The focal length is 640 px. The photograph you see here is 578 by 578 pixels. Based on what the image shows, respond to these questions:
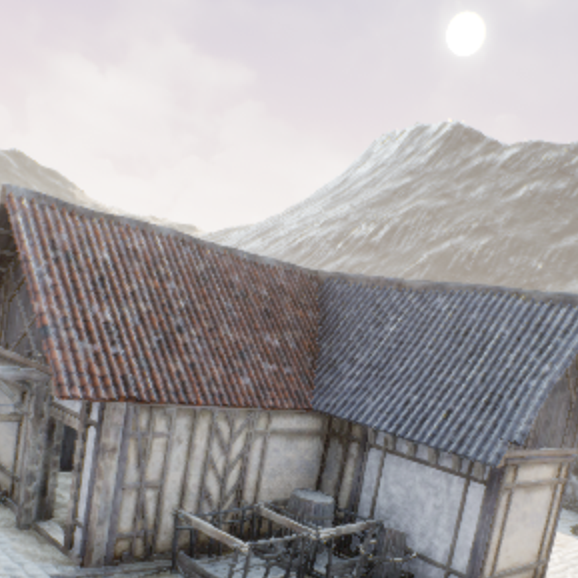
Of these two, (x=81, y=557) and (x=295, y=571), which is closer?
(x=81, y=557)

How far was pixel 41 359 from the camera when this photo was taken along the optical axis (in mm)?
11508

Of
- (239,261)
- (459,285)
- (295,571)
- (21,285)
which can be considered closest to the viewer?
(295,571)

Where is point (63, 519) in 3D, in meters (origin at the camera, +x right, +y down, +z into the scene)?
(-4.52, 4.61, 12.29)

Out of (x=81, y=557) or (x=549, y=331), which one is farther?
(x=549, y=331)

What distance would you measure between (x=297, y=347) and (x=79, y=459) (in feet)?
17.9

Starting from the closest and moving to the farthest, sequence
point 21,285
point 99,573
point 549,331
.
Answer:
point 99,573
point 549,331
point 21,285

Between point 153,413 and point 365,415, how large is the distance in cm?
408

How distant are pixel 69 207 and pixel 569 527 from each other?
16.5 m

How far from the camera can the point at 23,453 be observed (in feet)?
40.3

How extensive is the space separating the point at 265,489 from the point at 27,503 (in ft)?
14.7

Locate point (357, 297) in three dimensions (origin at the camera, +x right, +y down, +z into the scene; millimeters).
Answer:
(1635, 297, 15503)

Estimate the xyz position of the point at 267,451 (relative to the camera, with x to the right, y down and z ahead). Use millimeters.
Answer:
(-444, 3283, 12472)

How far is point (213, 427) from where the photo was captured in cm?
1148

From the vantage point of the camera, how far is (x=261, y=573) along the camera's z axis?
1080cm

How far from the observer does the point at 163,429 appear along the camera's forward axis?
10.8m

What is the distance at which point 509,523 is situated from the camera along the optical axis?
11.2 m

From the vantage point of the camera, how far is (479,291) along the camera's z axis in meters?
13.5

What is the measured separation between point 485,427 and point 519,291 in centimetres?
341

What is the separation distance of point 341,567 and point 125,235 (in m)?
7.62

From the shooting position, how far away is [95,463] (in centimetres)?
1025

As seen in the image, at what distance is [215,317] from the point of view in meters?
13.0

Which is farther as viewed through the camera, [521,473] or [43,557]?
[521,473]
